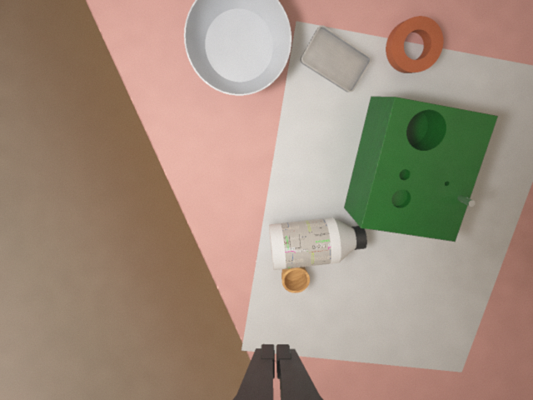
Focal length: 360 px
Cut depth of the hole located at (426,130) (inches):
1.6
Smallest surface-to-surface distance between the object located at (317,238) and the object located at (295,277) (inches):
0.2
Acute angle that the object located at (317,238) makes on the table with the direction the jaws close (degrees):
6
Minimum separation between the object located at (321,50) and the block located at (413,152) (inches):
1.0
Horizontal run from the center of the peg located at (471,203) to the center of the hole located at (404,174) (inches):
2.8
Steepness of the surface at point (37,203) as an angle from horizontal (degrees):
90
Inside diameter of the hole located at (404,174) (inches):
0.5
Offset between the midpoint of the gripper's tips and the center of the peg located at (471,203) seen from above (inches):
8.9
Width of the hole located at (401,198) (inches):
0.8
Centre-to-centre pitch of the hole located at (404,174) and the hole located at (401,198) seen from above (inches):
1.1
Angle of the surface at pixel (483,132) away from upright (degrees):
90
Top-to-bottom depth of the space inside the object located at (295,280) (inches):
0.9
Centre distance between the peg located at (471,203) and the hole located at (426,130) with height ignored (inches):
3.5
